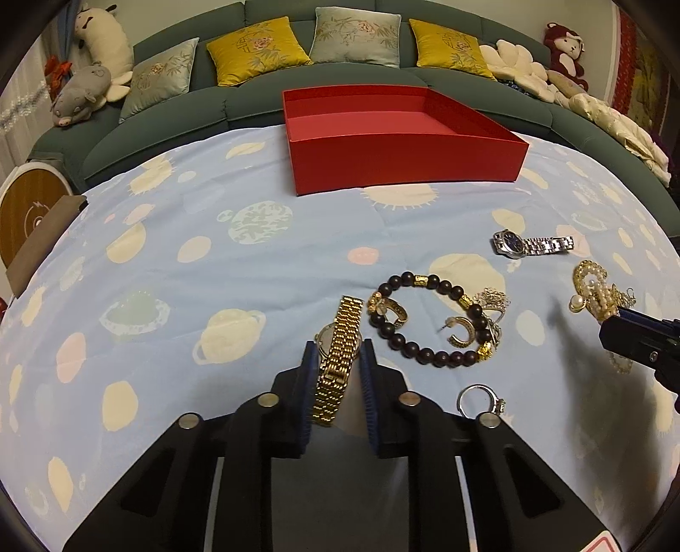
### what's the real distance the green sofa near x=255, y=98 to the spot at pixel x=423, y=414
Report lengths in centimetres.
92.2cm.

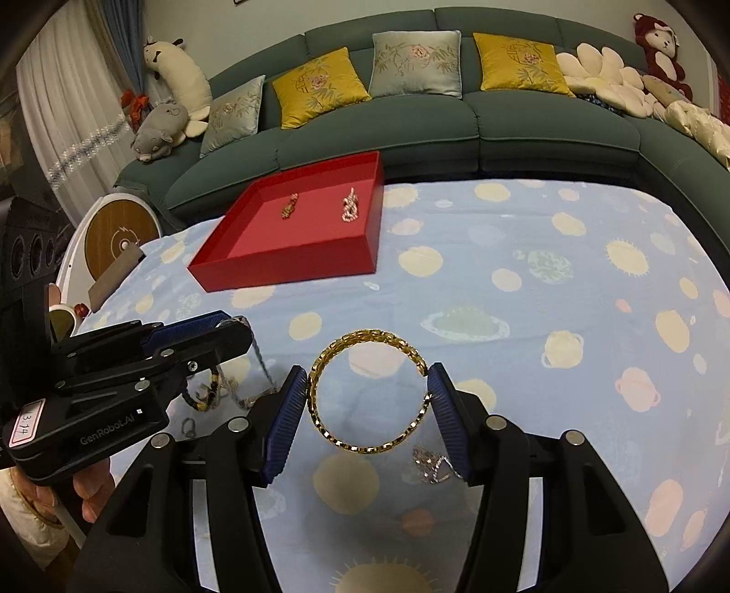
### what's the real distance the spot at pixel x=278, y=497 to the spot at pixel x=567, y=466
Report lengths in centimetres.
19.0cm.

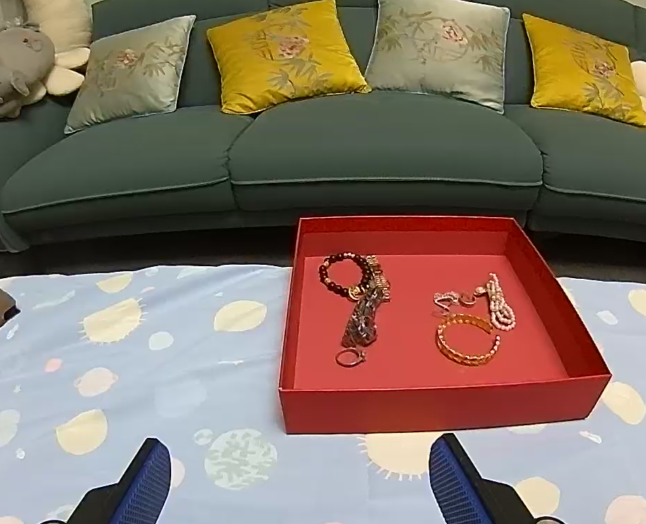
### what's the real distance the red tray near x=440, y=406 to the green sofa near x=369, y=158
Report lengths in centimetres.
71.1cm.

